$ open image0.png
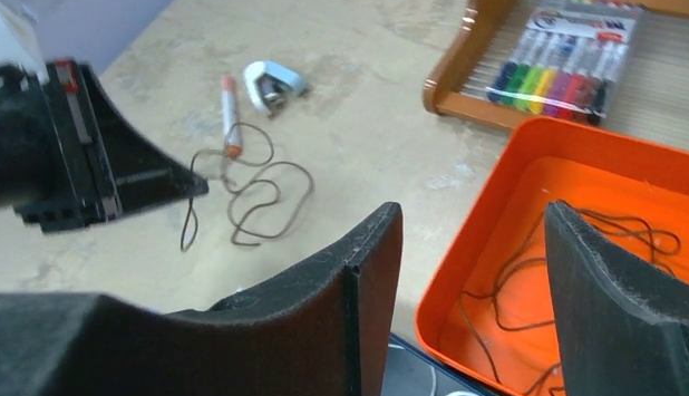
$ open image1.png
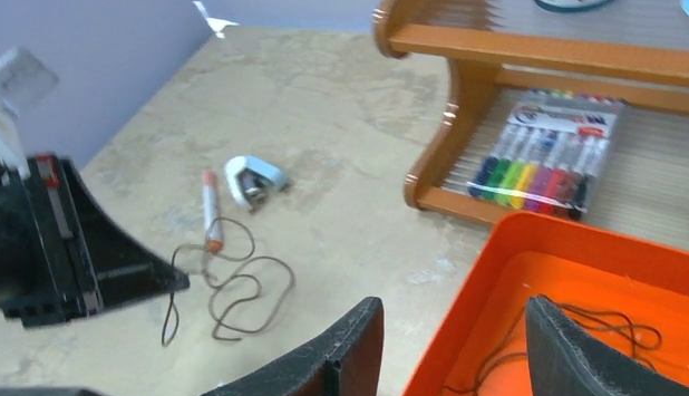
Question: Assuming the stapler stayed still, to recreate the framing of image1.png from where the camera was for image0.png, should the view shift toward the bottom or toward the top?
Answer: toward the top

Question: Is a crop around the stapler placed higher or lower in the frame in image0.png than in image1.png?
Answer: higher

